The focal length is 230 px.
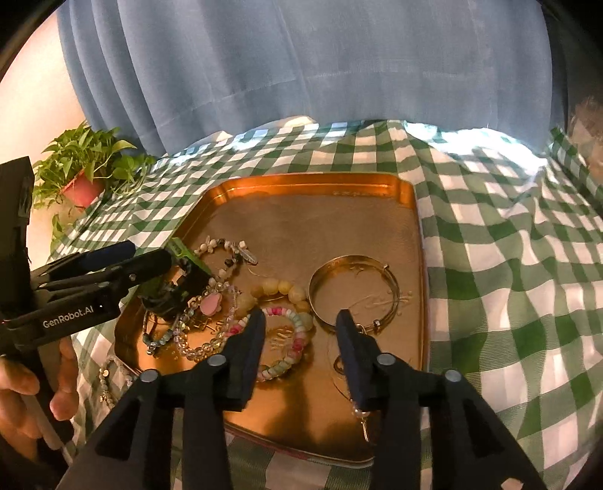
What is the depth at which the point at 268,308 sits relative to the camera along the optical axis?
151 millimetres

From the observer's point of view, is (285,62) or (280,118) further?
(280,118)

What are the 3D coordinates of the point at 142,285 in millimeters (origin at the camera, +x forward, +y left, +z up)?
(163, 134, -25)

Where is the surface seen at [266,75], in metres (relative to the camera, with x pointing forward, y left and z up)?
(0.358, 0.068, 0.363)

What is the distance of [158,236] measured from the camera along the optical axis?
26.9 cm

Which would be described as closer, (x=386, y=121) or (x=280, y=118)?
(x=386, y=121)

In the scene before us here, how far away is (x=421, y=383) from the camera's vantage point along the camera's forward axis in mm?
66

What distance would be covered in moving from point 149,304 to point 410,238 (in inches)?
9.00

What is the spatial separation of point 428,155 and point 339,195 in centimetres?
14.4

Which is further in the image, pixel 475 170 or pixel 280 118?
pixel 280 118

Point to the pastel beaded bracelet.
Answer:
(290, 339)

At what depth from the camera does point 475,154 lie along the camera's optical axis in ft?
0.84

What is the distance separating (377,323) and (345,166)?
22.0 cm

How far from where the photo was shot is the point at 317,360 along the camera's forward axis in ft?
0.43

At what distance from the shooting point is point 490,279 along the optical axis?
0.424 feet

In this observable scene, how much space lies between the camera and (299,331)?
0.435 ft

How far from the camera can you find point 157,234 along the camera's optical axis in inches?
10.82

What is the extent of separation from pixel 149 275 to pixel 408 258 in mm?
192
